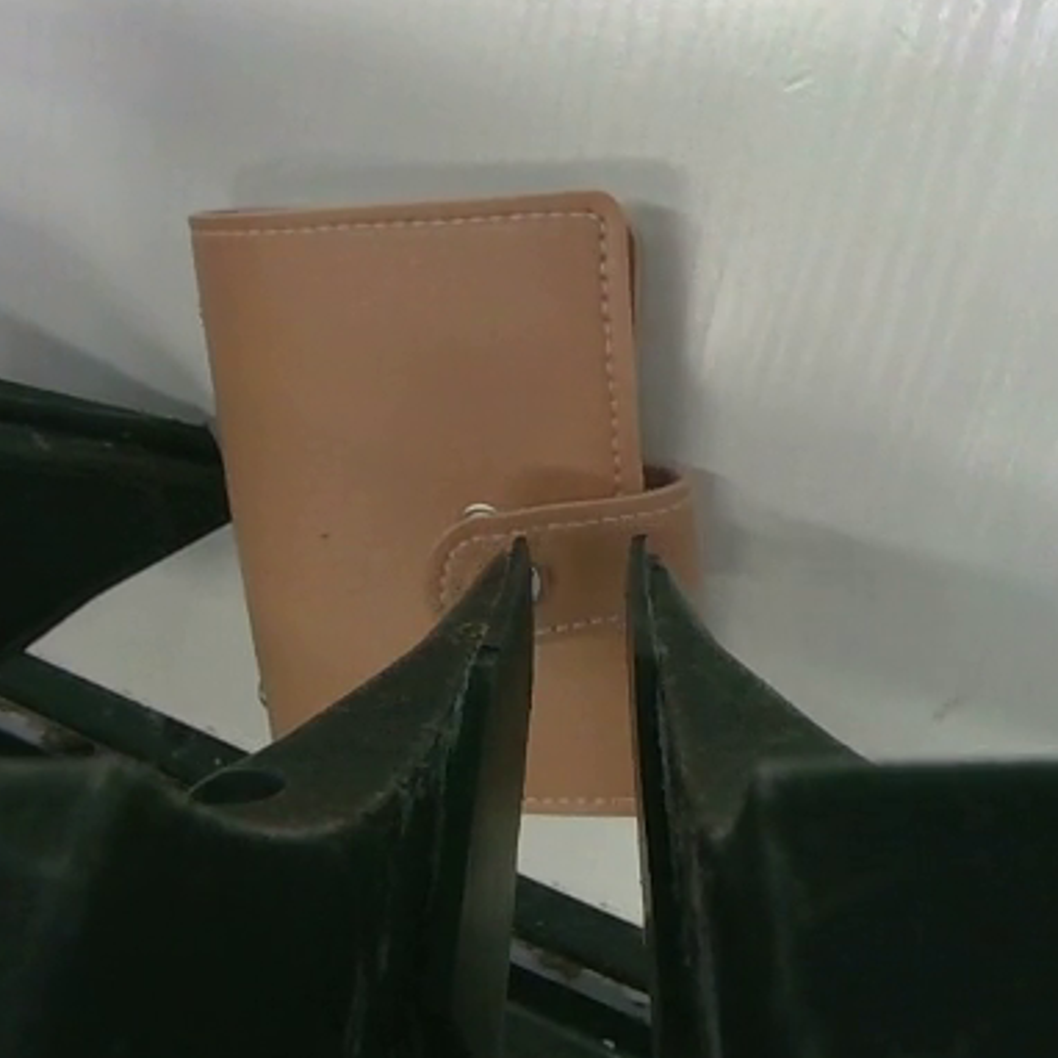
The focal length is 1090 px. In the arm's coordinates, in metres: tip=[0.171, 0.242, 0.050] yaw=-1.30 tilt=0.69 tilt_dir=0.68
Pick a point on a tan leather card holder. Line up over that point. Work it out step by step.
Tan leather card holder: at (422, 364)
Going straight down, the gripper lands at: (610, 551)
Error right in the image ≈ -0.029 m
Error up in the image ≈ 0.027 m
Image right, in the arm's axes = (cos(yaw), sin(yaw)) = (cos(-1.30), sin(-1.30)) = (0.267, -0.964)
Image up, in the arm's axes = (-sin(yaw), cos(yaw)) = (0.964, 0.267)
Move = error right * image right + error up * image up = -0.029 * (0.267, -0.964) + 0.027 * (0.964, 0.267) = (0.018, 0.035) m
New position = tip + move = (0.171, 0.242) + (0.018, 0.035) = (0.189, 0.277) m
Length of the move = sqrt(0.018^2 + 0.035^2) = 0.039 m
Lined up already (within 0.02 m)? 0.039 >= 0.02, so no
